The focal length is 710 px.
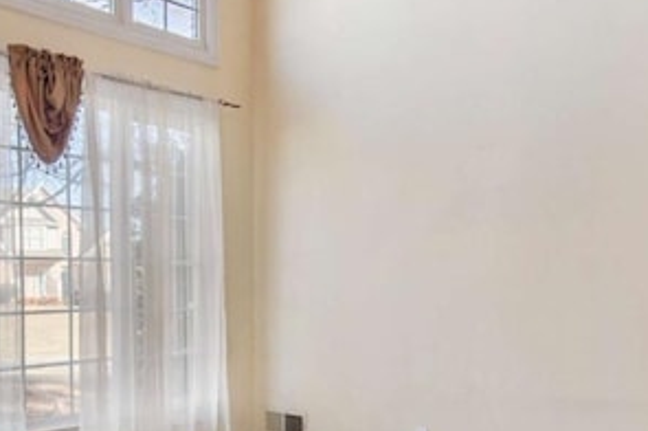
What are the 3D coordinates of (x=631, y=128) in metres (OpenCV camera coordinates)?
(1.39, -0.38, 3.46)

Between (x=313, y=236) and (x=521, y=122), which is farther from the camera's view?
(x=313, y=236)

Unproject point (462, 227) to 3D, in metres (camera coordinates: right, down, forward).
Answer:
(0.73, 0.08, 3.91)

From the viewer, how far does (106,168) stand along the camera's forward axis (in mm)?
3817

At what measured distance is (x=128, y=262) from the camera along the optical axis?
152 inches

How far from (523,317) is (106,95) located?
2.50m

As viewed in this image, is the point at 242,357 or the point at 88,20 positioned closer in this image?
the point at 88,20

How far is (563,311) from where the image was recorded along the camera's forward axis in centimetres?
356

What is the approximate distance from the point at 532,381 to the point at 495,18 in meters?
1.88

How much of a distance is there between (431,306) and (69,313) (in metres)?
1.98

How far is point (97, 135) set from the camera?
3.78 metres

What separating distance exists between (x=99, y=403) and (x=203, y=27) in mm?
2433

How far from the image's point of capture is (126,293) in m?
3.82

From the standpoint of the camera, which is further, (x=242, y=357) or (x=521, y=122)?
(x=242, y=357)

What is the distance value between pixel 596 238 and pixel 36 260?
2.75 meters

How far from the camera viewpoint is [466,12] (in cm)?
401

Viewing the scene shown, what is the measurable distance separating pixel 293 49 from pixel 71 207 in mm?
1853

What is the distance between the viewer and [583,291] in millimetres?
3518

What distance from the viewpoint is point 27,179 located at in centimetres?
346

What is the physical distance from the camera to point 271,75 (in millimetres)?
4809

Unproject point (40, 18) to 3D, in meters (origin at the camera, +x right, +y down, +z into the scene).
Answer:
(-1.47, -1.00, 3.65)
